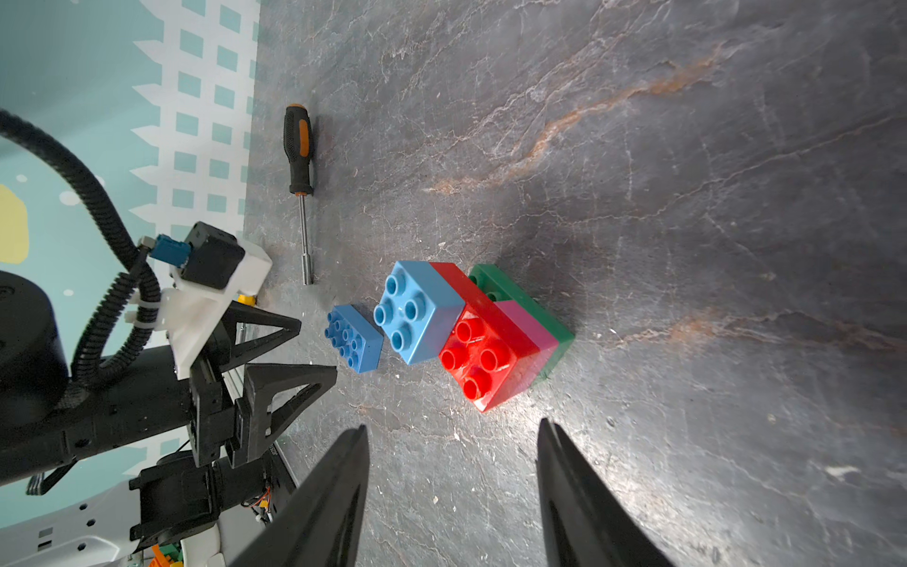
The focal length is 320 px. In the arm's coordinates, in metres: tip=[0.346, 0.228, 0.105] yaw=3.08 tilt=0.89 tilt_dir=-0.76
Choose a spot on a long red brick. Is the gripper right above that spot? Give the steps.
Long red brick: at (483, 355)
Spot straight below the gripper: (583, 392)
Error right in the picture ~ -0.017 m
Error up in the picture ~ 0.022 m
Picture right, in the arm's axes = (cos(yaw), sin(yaw)) = (cos(3.08), sin(3.08)) = (-0.998, 0.062)
Picture up, in the arm's axes = (-sin(yaw), cos(yaw)) = (-0.062, -0.998)
Move = error right * picture right + error up * picture up = -0.017 * (-0.998, 0.062) + 0.022 * (-0.062, -0.998) = (0.016, -0.023) m
Goal = tip + move = (0.346, 0.228) + (0.016, -0.023) = (0.362, 0.205) m
Length of the move = sqrt(0.016**2 + (-0.023)**2) = 0.028 m
Lined up (within 0.02 m)? 0.028 >= 0.02, so no
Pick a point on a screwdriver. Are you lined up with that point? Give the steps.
Screwdriver: at (299, 152)
Spot straight below the gripper: (583, 392)
Error right in the picture ~ -0.307 m
Error up in the picture ~ 0.197 m
Picture right, in the arm's axes = (cos(yaw), sin(yaw)) = (cos(3.08), sin(3.08)) = (-0.998, 0.062)
Picture up, in the arm's axes = (-sin(yaw), cos(yaw)) = (-0.062, -0.998)
Move = error right * picture right + error up * picture up = -0.307 * (-0.998, 0.062) + 0.197 * (-0.062, -0.998) = (0.294, -0.216) m
Goal = tip + move = (0.346, 0.228) + (0.294, -0.216) = (0.640, 0.012) m
Length of the move = sqrt(0.294**2 + (-0.216)**2) = 0.365 m
Lined up (within 0.02 m)? 0.365 >= 0.02, so no
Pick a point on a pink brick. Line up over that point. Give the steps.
Pink brick: at (534, 329)
Spot straight below the gripper: (583, 392)
Error right in the picture ~ -0.011 m
Error up in the picture ~ 0.030 m
Picture right, in the arm's axes = (cos(yaw), sin(yaw)) = (cos(3.08), sin(3.08)) = (-0.998, 0.062)
Picture up, in the arm's axes = (-sin(yaw), cos(yaw)) = (-0.062, -0.998)
Move = error right * picture right + error up * picture up = -0.011 * (-0.998, 0.062) + 0.030 * (-0.062, -0.998) = (0.009, -0.031) m
Goal = tip + move = (0.346, 0.228) + (0.009, -0.031) = (0.355, 0.197) m
Length of the move = sqrt(0.009**2 + (-0.031)**2) = 0.032 m
Lined up before moving (within 0.02 m)? 0.032 >= 0.02, so no
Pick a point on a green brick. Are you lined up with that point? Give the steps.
Green brick: at (520, 296)
Spot straight below the gripper: (583, 392)
Error right in the picture ~ -0.029 m
Error up in the picture ~ 0.045 m
Picture right, in the arm's axes = (cos(yaw), sin(yaw)) = (cos(3.08), sin(3.08)) = (-0.998, 0.062)
Picture up, in the arm's axes = (-sin(yaw), cos(yaw)) = (-0.062, -0.998)
Move = error right * picture right + error up * picture up = -0.029 * (-0.998, 0.062) + 0.045 * (-0.062, -0.998) = (0.026, -0.047) m
Goal = tip + move = (0.346, 0.228) + (0.026, -0.047) = (0.372, 0.181) m
Length of the move = sqrt(0.026**2 + (-0.047)**2) = 0.054 m
Lined up (within 0.02 m)? 0.054 >= 0.02, so no
